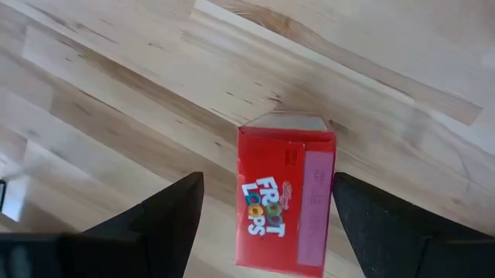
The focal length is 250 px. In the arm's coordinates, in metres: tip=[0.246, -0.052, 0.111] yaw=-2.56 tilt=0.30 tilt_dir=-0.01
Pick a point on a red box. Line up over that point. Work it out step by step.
Red box: at (286, 161)
Going straight down, the gripper lands at: (272, 184)
Error right in the picture ≈ 0.006 m
Error up in the picture ≈ 0.011 m
Picture right, in the arm's axes = (cos(yaw), sin(yaw)) = (cos(-2.56), sin(-2.56)) = (-0.836, -0.549)
Picture up, in the arm's axes = (-sin(yaw), cos(yaw)) = (0.549, -0.836)
Move = error right · picture right + error up · picture up = 0.006 · (-0.836, -0.549) + 0.011 · (0.549, -0.836) = (0.001, -0.012) m
Goal = tip + move = (0.246, -0.052) + (0.001, -0.012) = (0.247, -0.064) m
Length of the move = √(0.001² + (-0.012)²) = 0.012 m
Lined up before moving (within 0.02 m)? 0.012 < 0.02, so yes
